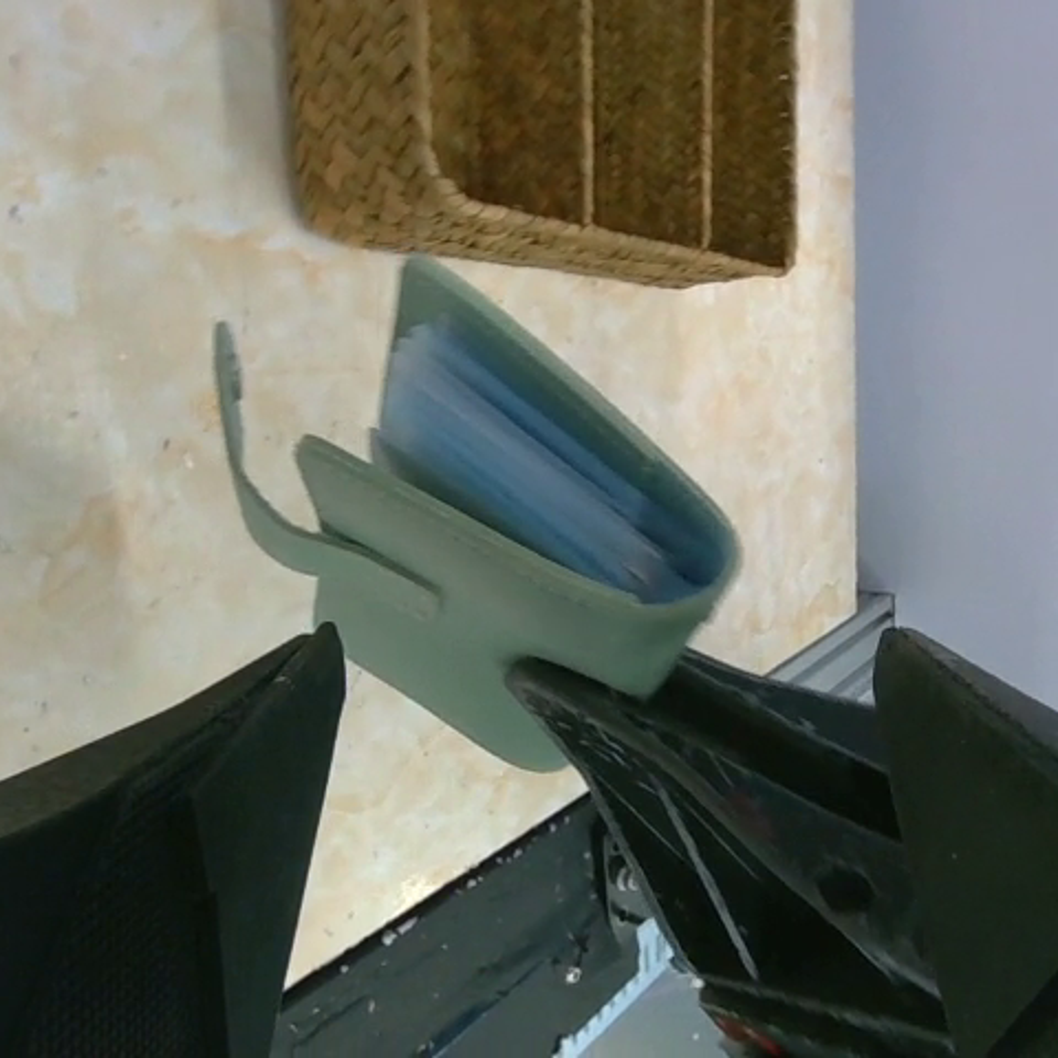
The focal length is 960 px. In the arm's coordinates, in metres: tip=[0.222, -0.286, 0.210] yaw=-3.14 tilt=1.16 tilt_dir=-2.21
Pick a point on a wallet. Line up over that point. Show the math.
Wallet: pixel (516, 541)
Spot straight below the gripper: (40, 577)
Offset right in the picture ≈ 0.012 m
Offset up in the picture ≈ 0.016 m
Picture right, in the arm's axes = (cos(yaw), sin(yaw)) = (cos(-3.14), sin(-3.14)) = (-1.000, -0.002)
Picture up, in the arm's axes = (-sin(yaw), cos(yaw)) = (0.002, -1.000)
Move = offset right × picture right + offset up × picture up = 0.012 × (-1.000, -0.002) + 0.016 × (0.002, -1.000) = (-0.012, -0.016) m
New position = tip + move = (0.222, -0.286) + (-0.012, -0.016) = (0.210, -0.302) m
Length of the move = √((-0.012)² + (-0.016)²) = 0.02000 m
Lined up before the move (within 0.02 m)? 0.02000 ≥ 0.02, so no
